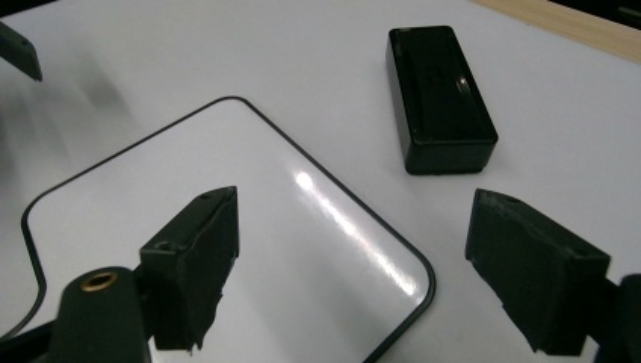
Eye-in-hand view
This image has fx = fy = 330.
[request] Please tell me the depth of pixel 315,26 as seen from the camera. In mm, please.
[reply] 319mm
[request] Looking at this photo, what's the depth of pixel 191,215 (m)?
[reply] 0.078m
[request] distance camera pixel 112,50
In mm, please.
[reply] 321mm
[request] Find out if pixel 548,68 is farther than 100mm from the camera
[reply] yes
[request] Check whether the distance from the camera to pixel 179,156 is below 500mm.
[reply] yes
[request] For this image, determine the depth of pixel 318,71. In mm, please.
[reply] 277mm
